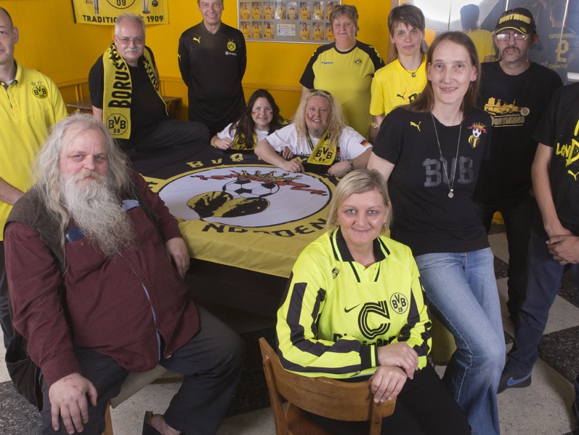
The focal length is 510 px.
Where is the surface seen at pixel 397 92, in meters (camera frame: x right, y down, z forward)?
(0.63, -0.72, 2.89)

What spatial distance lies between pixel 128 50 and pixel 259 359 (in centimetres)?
203

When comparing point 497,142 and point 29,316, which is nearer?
point 29,316

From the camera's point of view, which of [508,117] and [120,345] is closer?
[120,345]

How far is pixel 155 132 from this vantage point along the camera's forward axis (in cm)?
341

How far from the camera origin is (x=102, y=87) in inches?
125

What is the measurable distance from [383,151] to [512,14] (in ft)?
3.48

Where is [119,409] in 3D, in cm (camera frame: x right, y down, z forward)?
(-74, 83, 225)

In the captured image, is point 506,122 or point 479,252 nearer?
point 479,252

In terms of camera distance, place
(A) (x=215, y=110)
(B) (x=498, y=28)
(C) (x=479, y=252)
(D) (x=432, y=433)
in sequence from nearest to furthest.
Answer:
1. (D) (x=432, y=433)
2. (C) (x=479, y=252)
3. (B) (x=498, y=28)
4. (A) (x=215, y=110)

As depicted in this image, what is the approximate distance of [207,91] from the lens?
13.5 feet

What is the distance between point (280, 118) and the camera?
354 centimetres

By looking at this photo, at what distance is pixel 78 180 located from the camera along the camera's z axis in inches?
70.2

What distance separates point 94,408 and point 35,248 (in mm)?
544

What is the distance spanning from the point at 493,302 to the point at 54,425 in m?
1.47

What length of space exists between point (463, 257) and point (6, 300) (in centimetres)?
195

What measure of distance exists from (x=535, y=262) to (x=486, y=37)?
2239 mm

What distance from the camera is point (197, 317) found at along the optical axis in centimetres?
195

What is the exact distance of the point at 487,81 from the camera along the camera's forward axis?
239 cm

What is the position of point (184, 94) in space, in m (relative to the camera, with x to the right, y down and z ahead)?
(-1.10, -1.29, 5.33)

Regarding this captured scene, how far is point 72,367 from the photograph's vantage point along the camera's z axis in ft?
5.33

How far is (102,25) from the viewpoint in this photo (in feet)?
16.8

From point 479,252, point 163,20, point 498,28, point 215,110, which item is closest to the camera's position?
point 479,252
